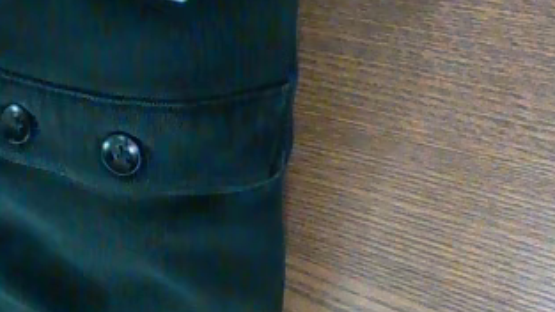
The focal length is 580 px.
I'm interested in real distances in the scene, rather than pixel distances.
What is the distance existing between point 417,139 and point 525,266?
5.0 centimetres

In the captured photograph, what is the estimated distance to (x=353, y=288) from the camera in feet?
0.654

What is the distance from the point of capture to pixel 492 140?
0.530 ft

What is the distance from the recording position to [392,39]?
166 mm

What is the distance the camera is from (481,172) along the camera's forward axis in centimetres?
16.6

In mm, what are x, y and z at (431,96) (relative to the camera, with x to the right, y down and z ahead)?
(44, -17, 166)

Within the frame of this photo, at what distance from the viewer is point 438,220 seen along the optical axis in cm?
17.7

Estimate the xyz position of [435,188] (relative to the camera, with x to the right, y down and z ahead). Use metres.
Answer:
(0.048, 0.010, 0.174)

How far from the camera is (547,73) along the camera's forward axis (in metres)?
0.150

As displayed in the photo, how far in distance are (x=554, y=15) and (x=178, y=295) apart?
13.1cm

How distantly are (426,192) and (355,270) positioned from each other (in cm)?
4.0

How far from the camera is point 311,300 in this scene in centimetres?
21.0

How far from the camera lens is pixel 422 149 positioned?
0.565ft

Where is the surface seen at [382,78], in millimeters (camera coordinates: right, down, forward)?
(31, -22, 171)

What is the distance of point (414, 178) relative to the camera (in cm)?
17.6

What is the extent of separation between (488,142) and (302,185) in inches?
2.46

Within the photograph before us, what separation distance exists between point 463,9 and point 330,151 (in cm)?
5.8
